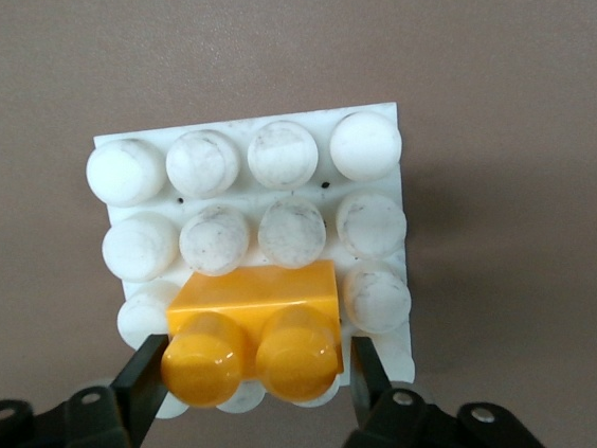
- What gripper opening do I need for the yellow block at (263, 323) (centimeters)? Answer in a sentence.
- The yellow block at (263, 323) has a width of 5.7 cm.
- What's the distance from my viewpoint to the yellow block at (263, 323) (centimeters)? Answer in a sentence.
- The yellow block at (263, 323) lies at roughly 14.5 cm from the camera.
